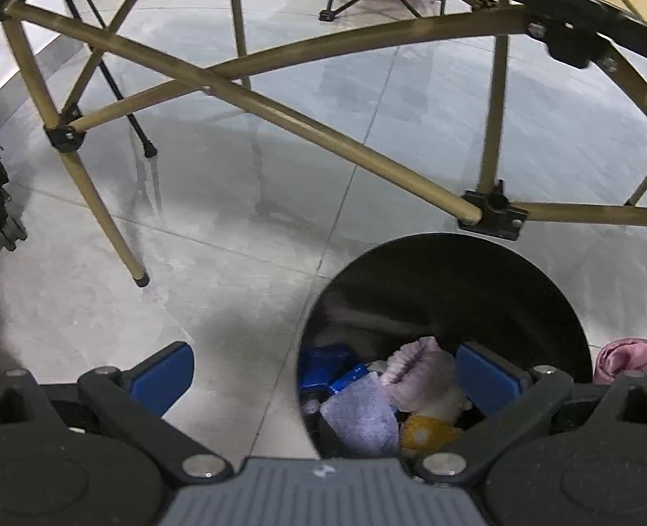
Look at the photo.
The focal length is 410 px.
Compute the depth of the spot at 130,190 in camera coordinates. It's 696 millimeters away.
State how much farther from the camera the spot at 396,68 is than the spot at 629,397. Roughly 820 millimeters.
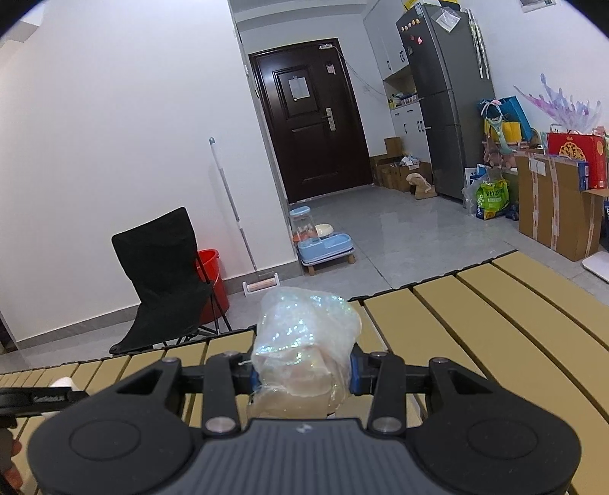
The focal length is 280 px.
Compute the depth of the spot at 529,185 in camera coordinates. It's 1172 millimeters away.
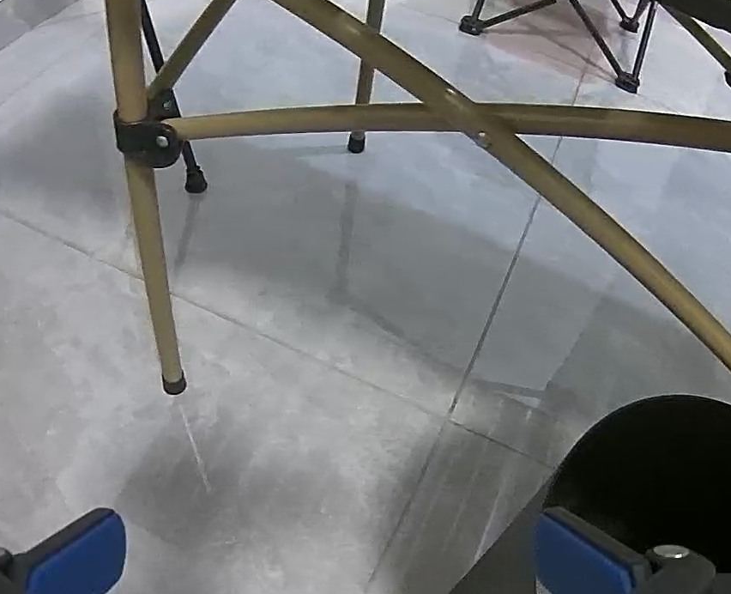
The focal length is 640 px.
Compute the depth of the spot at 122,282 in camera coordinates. It's 683 millimeters away.
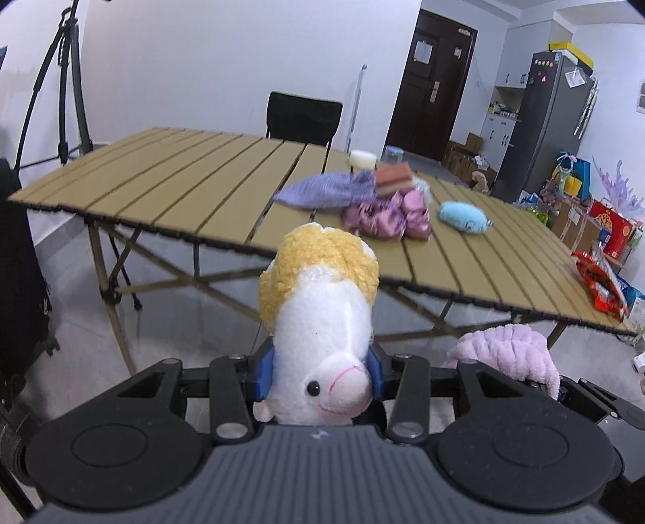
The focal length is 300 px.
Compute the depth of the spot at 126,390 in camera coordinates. It's 70 millimeters away.
